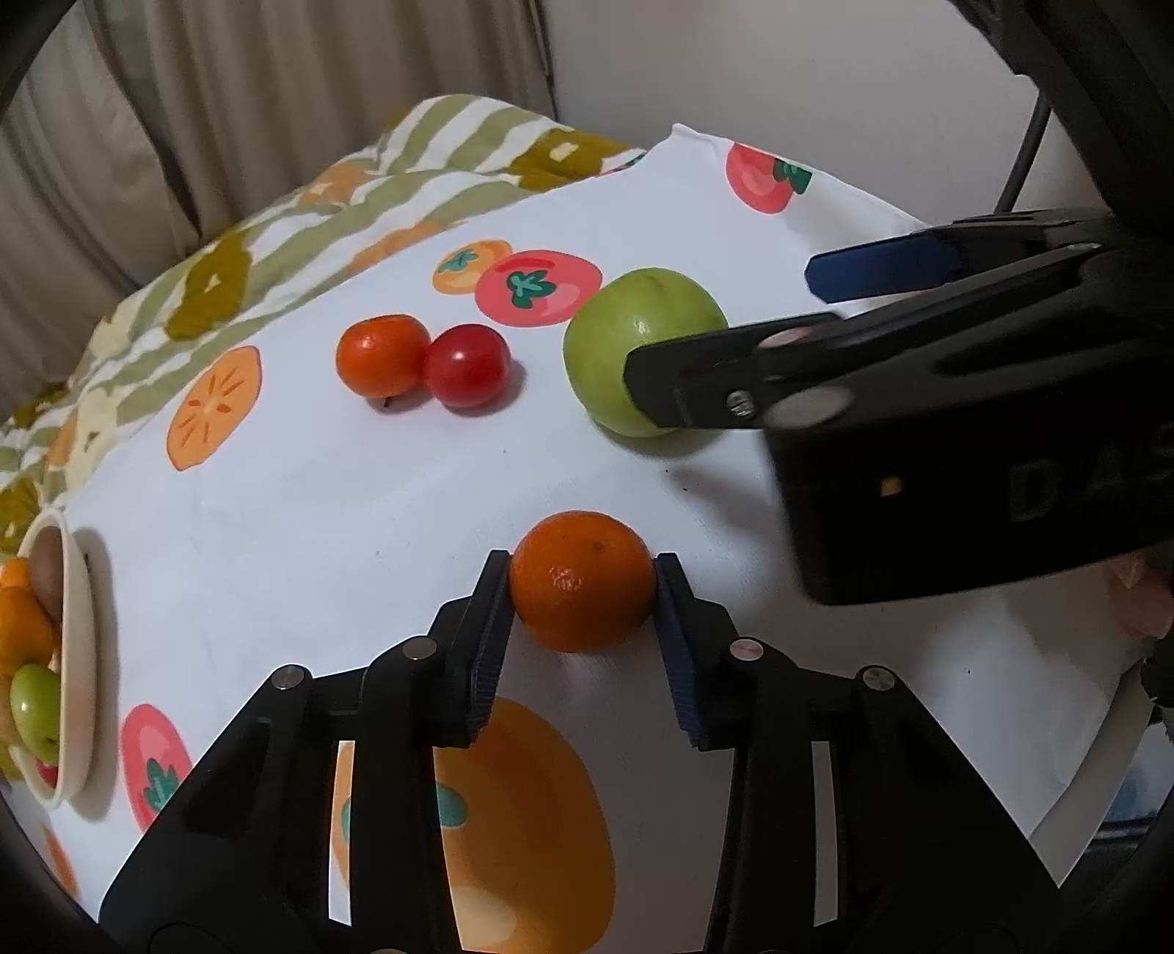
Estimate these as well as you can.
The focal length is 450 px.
(1) Given that the mandarin at 580,571 won't move, must the fruit-print cloth at 312,528 go left or right to reach it?
Solution: right
(2) Does the mandarin at 580,571 stay within the width that fits between gripper fingers opened to 6 centimetres? Write 1 for yes and 0 for no.
Solution: 1
(3) Does moving the mandarin at 580,571 to where the fruit-print cloth at 312,528 is mean moving it farther from the camera or closer to the camera?
Solution: farther
(4) To get the cherry tomato at 467,365 over to the mandarin at 580,571, would it have to move closer to the camera or farther from the camera?
Solution: closer
